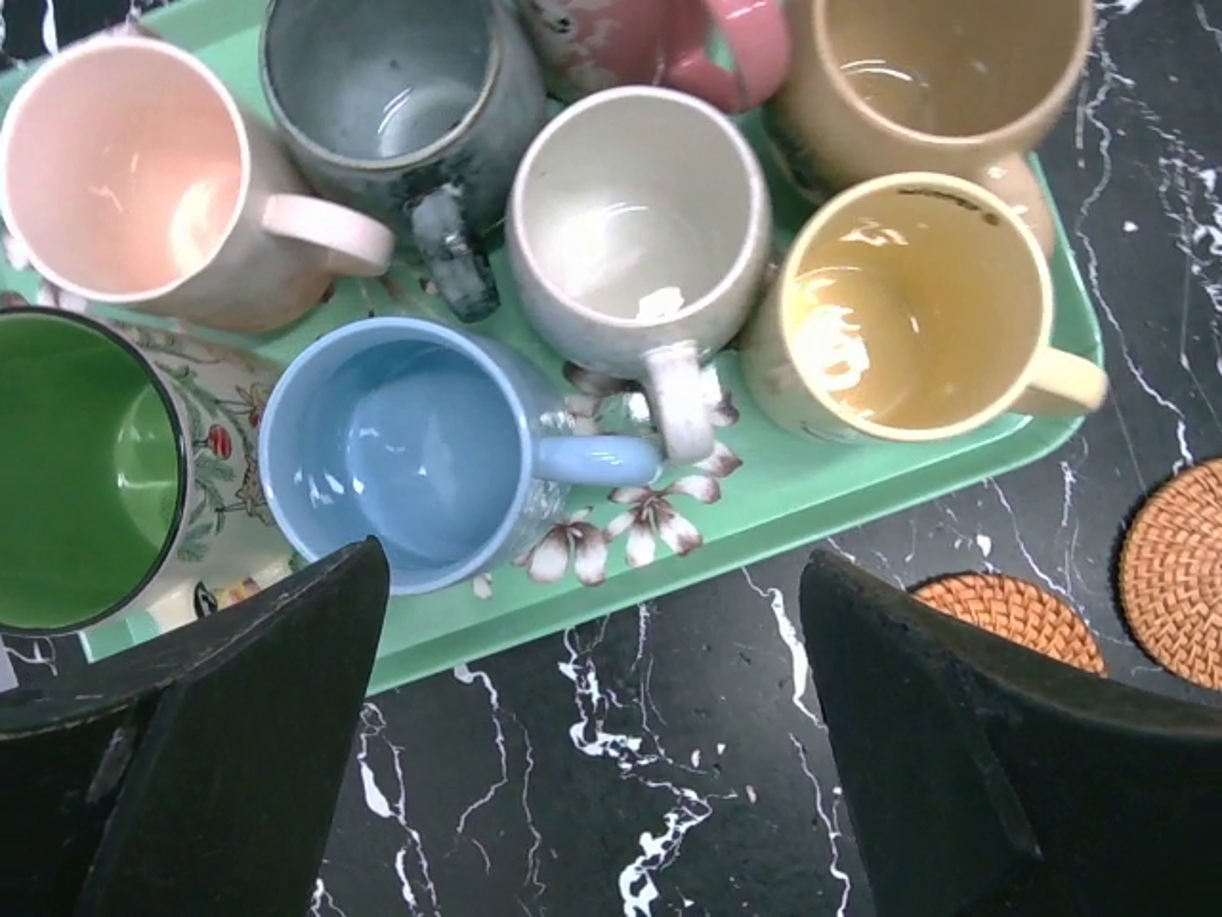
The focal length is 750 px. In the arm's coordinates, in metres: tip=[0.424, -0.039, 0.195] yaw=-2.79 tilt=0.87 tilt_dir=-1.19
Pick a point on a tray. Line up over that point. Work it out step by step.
Tray: at (774, 491)
Going straight down, the gripper lands at: (610, 508)
Error right in the image ≈ 0.070 m
Error up in the image ≈ 0.007 m
Image right, in the arm's axes = (cos(yaw), sin(yaw)) = (cos(-2.79), sin(-2.79)) = (-0.939, -0.344)
Image up, in the arm's axes = (-sin(yaw), cos(yaw)) = (0.344, -0.939)
Move = error right * image right + error up * image up = 0.070 * (-0.939, -0.344) + 0.007 * (0.344, -0.939) = (-0.063, -0.031) m
Goal = tip + move = (0.424, -0.039) + (-0.063, -0.031) = (0.361, -0.070) m
Distance to move = sqrt((-0.063)^2 + (-0.031)^2) = 0.070 m
Lined up before the move (within 0.02 m)? 0.070 >= 0.02, so no
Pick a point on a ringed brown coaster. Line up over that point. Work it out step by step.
Ringed brown coaster: at (1003, 606)
Going straight down, the gripper lands at: (610, 508)
Error right in the image ≈ 0.166 m
Error up in the image ≈ -0.039 m
Image right, in the arm's axes = (cos(yaw), sin(yaw)) = (cos(-2.79), sin(-2.79)) = (-0.939, -0.344)
Image up, in the arm's axes = (-sin(yaw), cos(yaw)) = (0.344, -0.939)
Move = error right * image right + error up * image up = 0.166 * (-0.939, -0.344) + (-0.039) * (0.344, -0.939) = (-0.169, -0.020) m
Goal = tip + move = (0.424, -0.039) + (-0.169, -0.020) = (0.255, -0.059) m
Distance to move = sqrt((-0.169)^2 + (-0.020)^2) = 0.170 m
Lined up before the move (within 0.02 m)? 0.170 >= 0.02, so no
